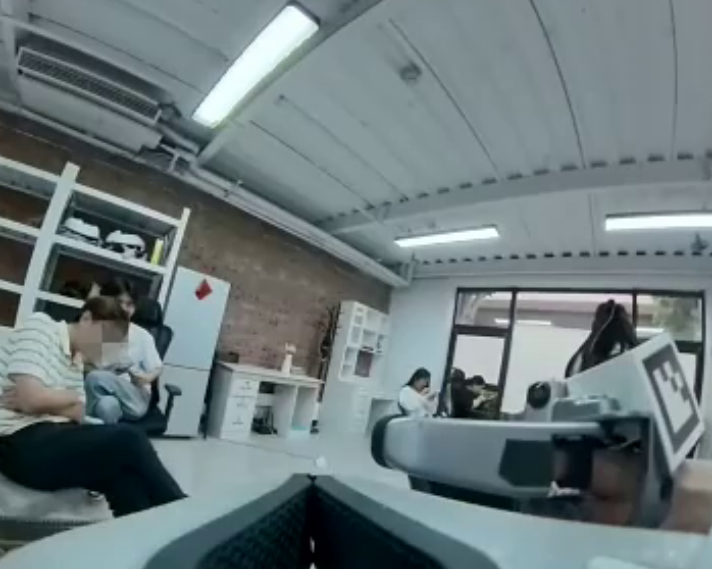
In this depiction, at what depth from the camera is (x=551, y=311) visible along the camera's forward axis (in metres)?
4.50

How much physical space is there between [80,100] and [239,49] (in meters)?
1.42

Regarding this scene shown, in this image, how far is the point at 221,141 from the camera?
8.469ft

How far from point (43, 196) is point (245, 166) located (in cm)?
211.6

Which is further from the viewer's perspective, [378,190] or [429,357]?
[429,357]

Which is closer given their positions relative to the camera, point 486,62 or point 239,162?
point 486,62

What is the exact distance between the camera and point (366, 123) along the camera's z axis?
8.289 ft

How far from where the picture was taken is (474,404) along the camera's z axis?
3.82 meters

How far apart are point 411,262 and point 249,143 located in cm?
341.7

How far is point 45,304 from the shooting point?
1.87m

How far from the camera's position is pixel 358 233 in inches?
187.26

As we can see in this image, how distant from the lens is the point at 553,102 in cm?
191.0

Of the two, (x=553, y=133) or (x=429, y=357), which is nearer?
(x=553, y=133)

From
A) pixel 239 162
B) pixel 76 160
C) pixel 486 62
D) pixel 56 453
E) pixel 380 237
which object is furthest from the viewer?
pixel 380 237

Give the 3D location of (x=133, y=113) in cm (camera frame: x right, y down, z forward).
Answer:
(-178.2, -151.0, 205.4)

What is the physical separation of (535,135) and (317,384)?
349.2 cm

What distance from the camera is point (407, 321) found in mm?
5579

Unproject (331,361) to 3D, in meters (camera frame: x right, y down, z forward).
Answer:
(-0.356, 1.163, 4.519)

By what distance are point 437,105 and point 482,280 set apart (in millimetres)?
3593

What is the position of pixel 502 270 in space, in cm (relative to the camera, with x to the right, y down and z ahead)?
(227.3, -25.3, 468.0)

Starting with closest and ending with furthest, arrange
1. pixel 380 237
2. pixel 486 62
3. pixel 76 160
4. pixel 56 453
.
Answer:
pixel 56 453 < pixel 486 62 < pixel 76 160 < pixel 380 237

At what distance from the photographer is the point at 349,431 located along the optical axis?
13.492 feet

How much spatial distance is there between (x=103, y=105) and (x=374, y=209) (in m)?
3.06
